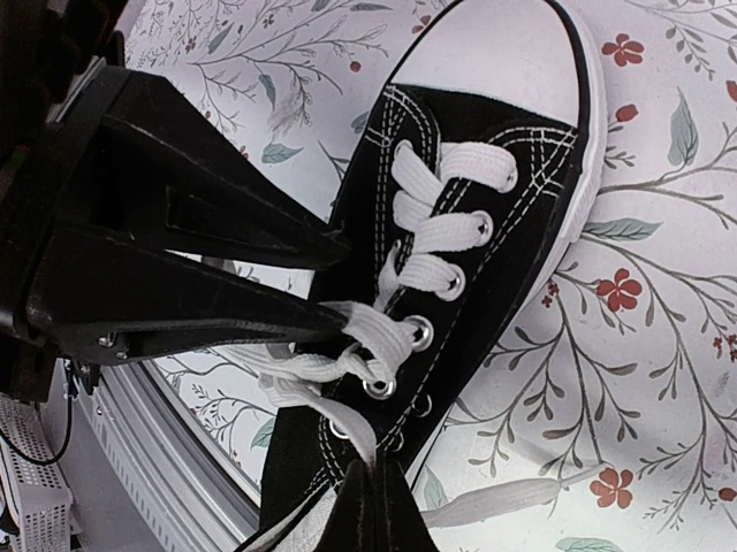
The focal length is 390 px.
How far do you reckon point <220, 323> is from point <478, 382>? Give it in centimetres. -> 10.0
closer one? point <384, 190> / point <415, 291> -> point <415, 291>
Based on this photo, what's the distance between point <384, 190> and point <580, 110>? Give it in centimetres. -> 7.0
